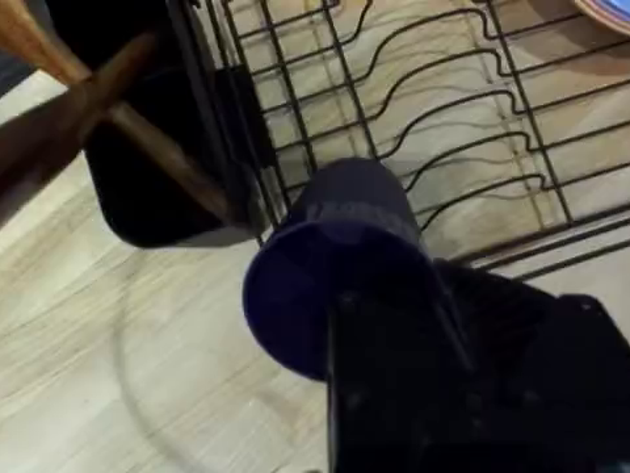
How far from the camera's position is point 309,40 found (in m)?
0.34

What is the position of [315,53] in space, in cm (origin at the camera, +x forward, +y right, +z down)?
(33.9, 0.1, -12.9)

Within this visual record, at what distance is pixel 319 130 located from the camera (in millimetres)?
335

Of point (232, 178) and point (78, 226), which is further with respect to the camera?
point (78, 226)

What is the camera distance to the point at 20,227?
0.33 meters

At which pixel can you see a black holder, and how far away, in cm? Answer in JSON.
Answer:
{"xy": [151, 171], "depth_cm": 24.4}

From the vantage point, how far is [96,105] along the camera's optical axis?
159 millimetres

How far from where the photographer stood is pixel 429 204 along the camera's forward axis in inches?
13.04

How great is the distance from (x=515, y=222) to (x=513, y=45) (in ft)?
0.42

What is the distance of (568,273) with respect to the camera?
1.080 ft

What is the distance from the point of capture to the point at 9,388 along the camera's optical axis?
31.7 centimetres

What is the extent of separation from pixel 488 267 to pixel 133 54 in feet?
0.83

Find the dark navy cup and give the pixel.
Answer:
(328, 256)

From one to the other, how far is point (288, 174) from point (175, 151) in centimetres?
10.7

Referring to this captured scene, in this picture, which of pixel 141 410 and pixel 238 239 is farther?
pixel 141 410

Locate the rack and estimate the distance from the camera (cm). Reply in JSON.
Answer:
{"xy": [456, 118], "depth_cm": 33.7}

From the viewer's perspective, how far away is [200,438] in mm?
315

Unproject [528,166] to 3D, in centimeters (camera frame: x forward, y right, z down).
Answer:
(33.5, 15.0, -4.9)

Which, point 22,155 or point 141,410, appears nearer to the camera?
point 22,155

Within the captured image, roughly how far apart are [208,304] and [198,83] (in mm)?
160
